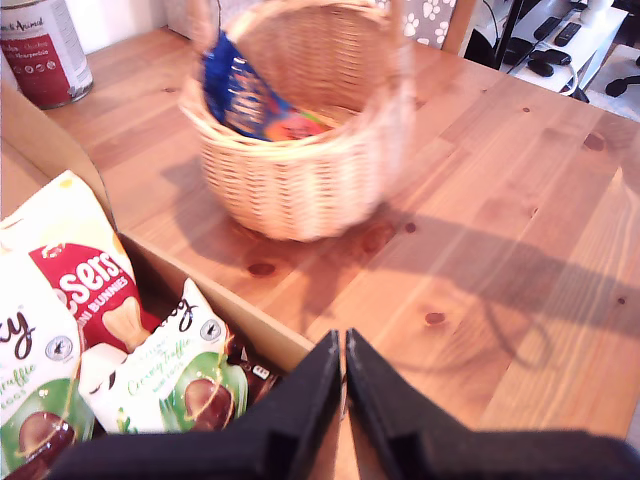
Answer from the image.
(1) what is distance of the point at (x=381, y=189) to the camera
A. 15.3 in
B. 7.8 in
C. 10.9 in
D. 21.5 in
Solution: A
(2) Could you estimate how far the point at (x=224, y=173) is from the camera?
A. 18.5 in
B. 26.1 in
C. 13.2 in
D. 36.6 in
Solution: C
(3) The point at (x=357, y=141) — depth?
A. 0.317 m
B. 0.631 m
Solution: A
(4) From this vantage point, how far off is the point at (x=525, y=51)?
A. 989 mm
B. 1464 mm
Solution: B
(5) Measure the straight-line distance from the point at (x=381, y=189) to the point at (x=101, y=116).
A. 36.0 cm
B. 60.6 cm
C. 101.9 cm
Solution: A
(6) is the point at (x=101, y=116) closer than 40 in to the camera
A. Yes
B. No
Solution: A
